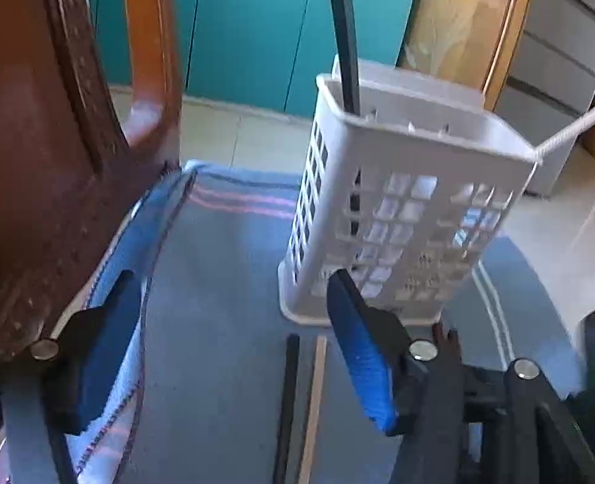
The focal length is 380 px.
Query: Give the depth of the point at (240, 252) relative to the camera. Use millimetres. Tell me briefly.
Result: In camera coordinates, the point at (240, 252) has a depth of 292 mm.
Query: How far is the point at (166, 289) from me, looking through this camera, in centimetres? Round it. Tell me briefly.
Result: From the viewpoint of this photo, the point at (166, 289) is 24 cm away.
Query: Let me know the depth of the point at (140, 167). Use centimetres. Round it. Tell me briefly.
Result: The distance between the lens and the point at (140, 167) is 22 cm.
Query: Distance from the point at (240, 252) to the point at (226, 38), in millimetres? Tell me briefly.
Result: Going straight from the point at (226, 38) to the point at (240, 252) covers 1224 mm.
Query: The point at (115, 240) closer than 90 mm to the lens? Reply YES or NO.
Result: NO
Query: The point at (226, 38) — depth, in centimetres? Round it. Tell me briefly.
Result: In this image, the depth of the point at (226, 38) is roughly 123 cm.
